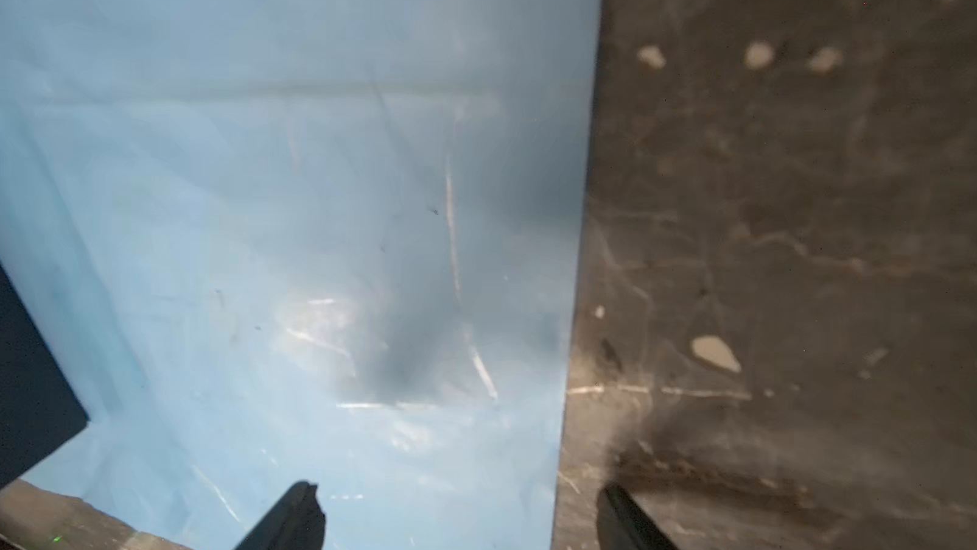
the wrapping paper @ <308, 189> lateral offset from the jaws (centimeters; use signs: + is right): -3
approach-axis distance from the fingertips to the wrapping paper @ <308, 189> (centimeters): 2
